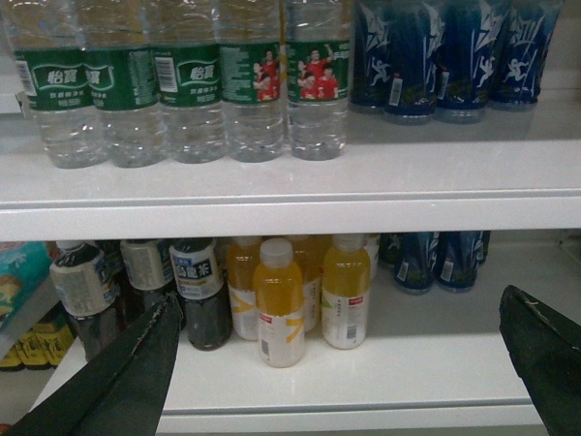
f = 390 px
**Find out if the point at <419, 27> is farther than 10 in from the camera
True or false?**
true

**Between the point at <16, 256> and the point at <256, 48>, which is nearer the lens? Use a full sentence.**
Between the point at <256, 48> and the point at <16, 256>, the one more in the foreground is the point at <256, 48>.

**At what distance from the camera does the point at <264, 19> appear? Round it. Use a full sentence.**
The photo places the point at <264, 19> at a depth of 14 in.

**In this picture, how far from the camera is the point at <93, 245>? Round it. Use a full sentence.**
The scene depth at the point at <93, 245> is 20 in.

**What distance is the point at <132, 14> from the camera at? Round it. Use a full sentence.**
The distance between the lens and the point at <132, 14> is 14 in.

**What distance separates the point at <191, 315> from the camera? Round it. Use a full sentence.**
Looking through the camera, the point at <191, 315> is about 21 in away.

